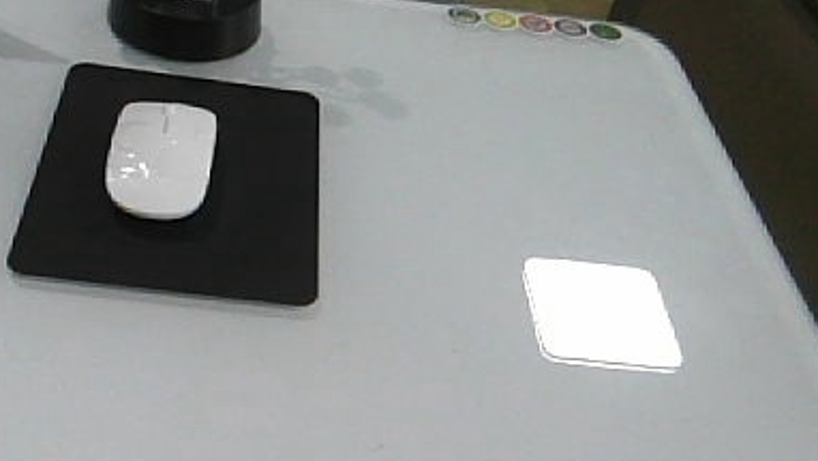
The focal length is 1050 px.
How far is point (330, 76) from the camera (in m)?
0.722
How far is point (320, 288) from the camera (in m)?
0.568
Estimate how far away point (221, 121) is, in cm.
66.3
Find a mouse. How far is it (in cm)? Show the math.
Position in the image: (159, 164)
Edge pixels: (107, 152), (211, 167)
Size in the image = √((211 - 107)² + (167 - 152)²) = 105 px
True size ≈ 5.9 cm
Depth = focal length × true size / size in the image = 1050 × 5.9 / 105 = 59.0 cm
